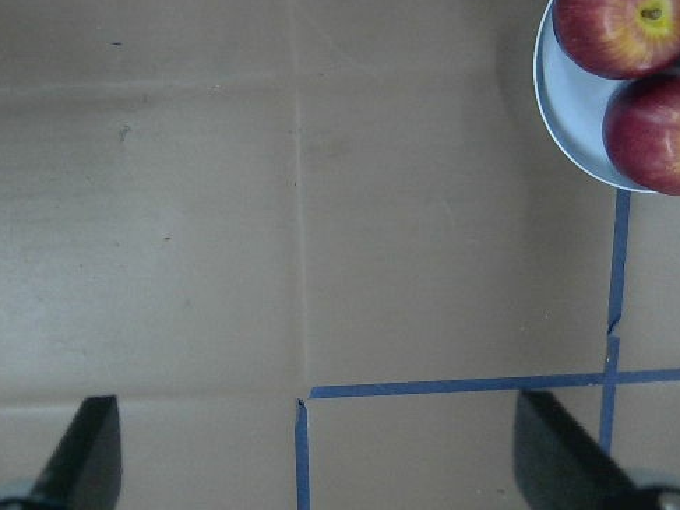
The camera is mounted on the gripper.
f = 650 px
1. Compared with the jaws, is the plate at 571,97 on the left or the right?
right
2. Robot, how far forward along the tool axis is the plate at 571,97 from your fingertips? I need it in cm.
28.6 centimetres
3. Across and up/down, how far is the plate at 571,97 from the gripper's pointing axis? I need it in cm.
19.1 centimetres to the right; 8.2 centimetres up
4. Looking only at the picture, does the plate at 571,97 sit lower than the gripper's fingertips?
no
